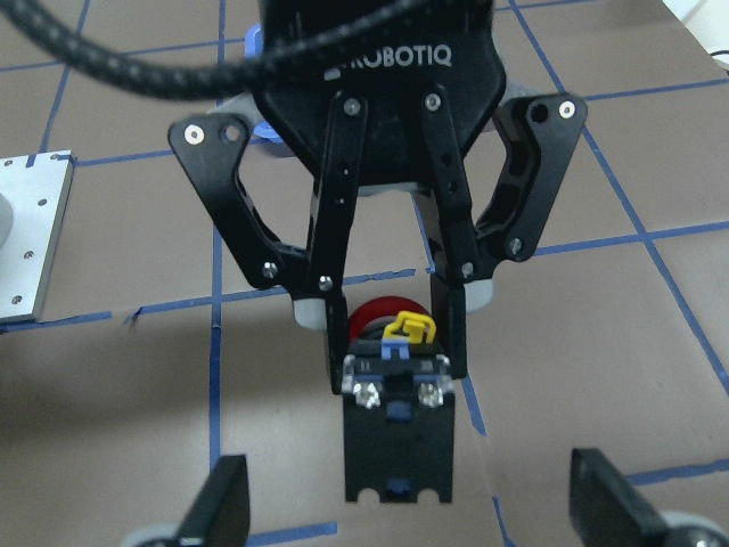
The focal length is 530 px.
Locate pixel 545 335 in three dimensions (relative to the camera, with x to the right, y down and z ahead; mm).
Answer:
(176, 61, 524)

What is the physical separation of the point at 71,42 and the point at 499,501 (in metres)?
0.44

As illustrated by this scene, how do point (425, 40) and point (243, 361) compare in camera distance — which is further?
point (243, 361)

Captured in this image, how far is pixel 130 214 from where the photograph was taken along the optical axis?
63.8cm

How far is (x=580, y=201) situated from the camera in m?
0.62

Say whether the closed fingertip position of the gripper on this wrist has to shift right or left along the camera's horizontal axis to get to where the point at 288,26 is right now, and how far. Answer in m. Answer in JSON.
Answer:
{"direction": "left", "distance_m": 0.034}

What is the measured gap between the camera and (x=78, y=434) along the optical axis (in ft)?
1.60

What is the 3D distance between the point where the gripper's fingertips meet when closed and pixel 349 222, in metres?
0.08

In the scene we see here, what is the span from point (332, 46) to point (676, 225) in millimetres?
570

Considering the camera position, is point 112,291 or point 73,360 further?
point 112,291

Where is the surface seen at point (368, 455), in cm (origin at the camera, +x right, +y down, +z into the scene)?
(0.0, 5.3, 15.5)

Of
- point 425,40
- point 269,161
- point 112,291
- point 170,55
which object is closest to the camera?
point 425,40

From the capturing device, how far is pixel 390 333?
17.5 cm

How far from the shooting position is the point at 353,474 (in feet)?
0.52

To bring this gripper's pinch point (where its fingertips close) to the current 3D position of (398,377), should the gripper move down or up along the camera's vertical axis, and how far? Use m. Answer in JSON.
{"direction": "up", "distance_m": 0.028}

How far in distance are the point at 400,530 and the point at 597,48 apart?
71.7 cm

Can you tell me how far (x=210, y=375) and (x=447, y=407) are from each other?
1.351 ft

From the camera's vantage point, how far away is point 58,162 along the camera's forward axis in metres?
0.68

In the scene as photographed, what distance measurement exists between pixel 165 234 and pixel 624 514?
59.1 cm

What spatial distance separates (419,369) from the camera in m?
0.15

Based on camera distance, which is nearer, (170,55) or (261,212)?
(261,212)

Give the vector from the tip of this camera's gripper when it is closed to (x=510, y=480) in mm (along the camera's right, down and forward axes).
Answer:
(110, 118, 290)

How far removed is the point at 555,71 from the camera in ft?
2.48

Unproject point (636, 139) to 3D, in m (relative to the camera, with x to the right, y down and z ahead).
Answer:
(0.342, -0.170, 0.672)

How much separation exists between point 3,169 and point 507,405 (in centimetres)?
67.6

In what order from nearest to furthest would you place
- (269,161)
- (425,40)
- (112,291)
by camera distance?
(425,40) → (112,291) → (269,161)

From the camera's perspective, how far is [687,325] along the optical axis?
52.4cm
